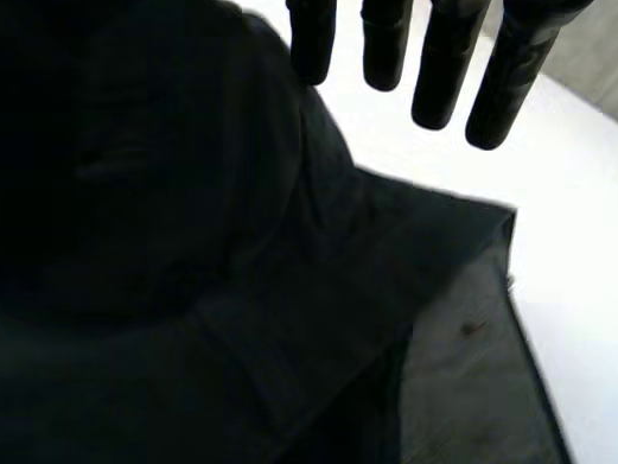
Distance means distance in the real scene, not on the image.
How much is the distance from point (x=556, y=102) to point (x=552, y=373)? A rough figure will do.
Answer:
0.38m
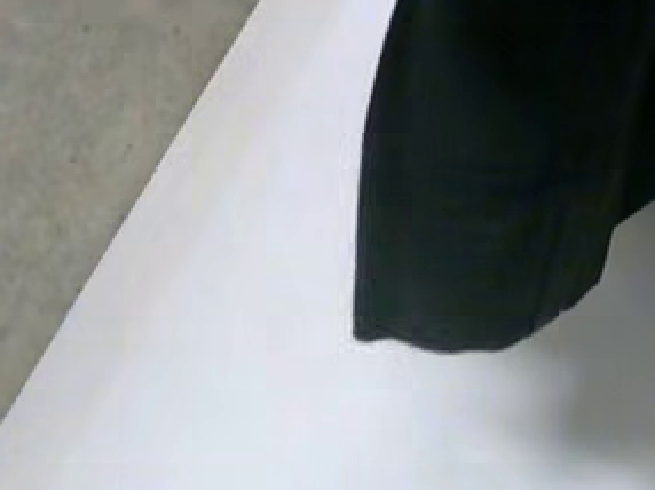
How much is the distance from point (x=115, y=294) to point (x=56, y=170)? A rough figure will do.
Answer:
0.11m
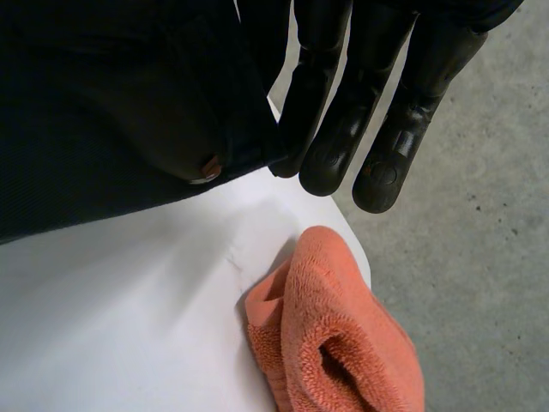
How much is the distance from point (x=259, y=372) to the orange towel at (x=343, y=326)? A rough figure will do.
Answer:
0.08m
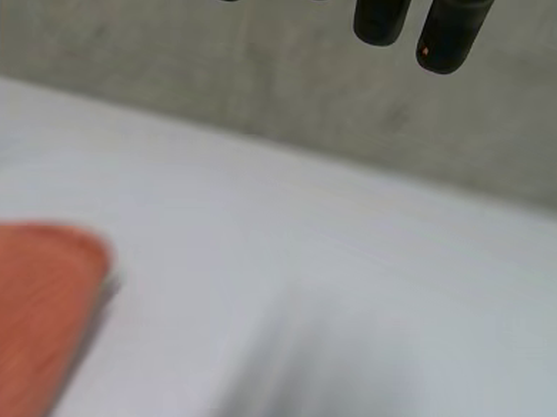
How much is the distance from point (x=407, y=416) to point (x=176, y=164)? A rough figure will do.
Answer:
0.38m
